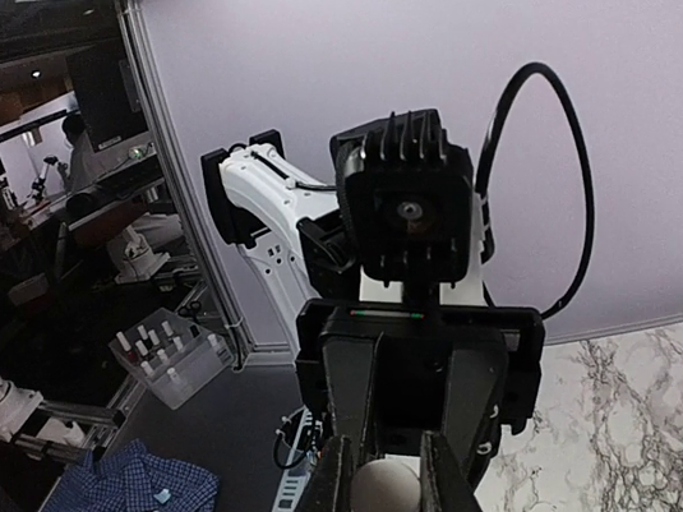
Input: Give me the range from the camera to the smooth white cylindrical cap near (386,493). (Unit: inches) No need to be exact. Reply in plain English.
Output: Seen from the camera, the smooth white cylindrical cap near (386,493) lies at a depth of 3 inches.
